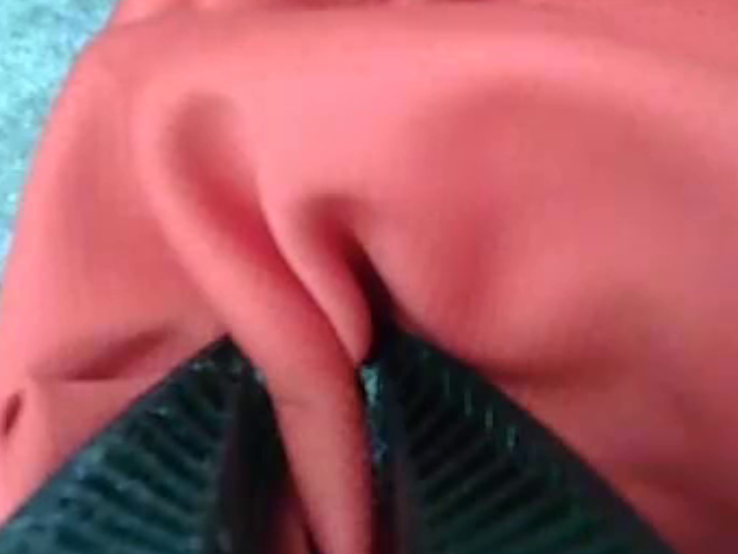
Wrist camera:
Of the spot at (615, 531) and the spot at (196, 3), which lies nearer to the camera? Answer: spot at (615, 531)
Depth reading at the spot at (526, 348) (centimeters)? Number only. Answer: 12.9
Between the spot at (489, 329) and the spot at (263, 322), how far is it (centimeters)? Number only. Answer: 2.9
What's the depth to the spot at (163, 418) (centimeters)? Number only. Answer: 11.1
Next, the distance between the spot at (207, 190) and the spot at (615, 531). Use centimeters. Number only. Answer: 6.2
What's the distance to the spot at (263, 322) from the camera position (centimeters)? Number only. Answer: 12.3
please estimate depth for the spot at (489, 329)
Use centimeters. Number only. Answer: 12.8
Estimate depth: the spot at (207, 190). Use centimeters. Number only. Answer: 12.2
